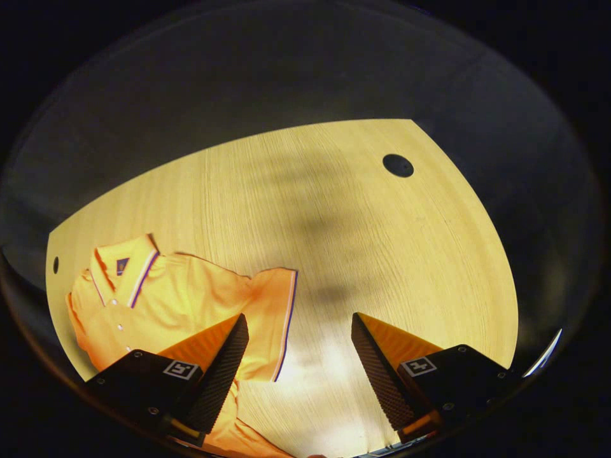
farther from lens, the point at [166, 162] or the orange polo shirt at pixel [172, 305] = The point at [166, 162]
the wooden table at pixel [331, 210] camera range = 0.260 m
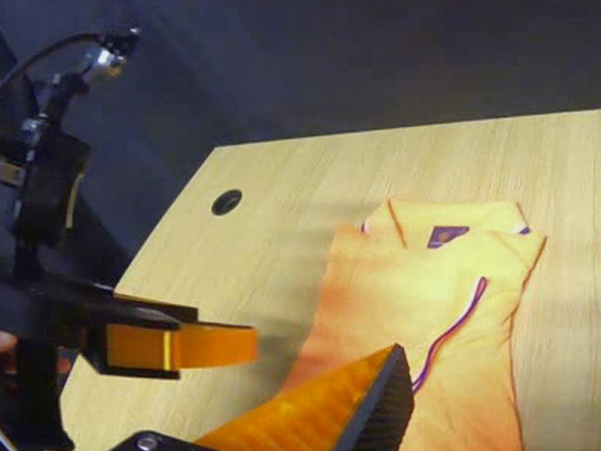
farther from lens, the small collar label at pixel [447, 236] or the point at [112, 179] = The point at [112, 179]
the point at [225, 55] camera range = 0.677 m
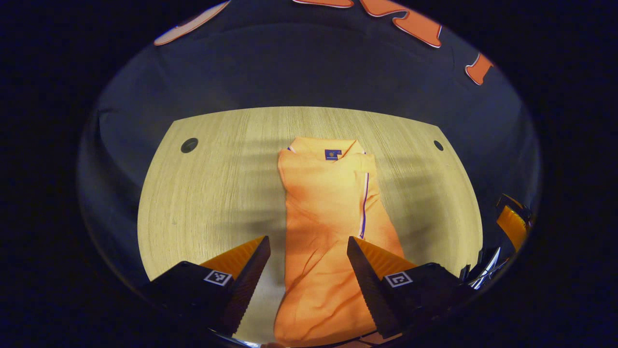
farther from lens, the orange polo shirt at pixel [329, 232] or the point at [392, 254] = The orange polo shirt at pixel [329, 232]
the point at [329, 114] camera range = 0.445 m
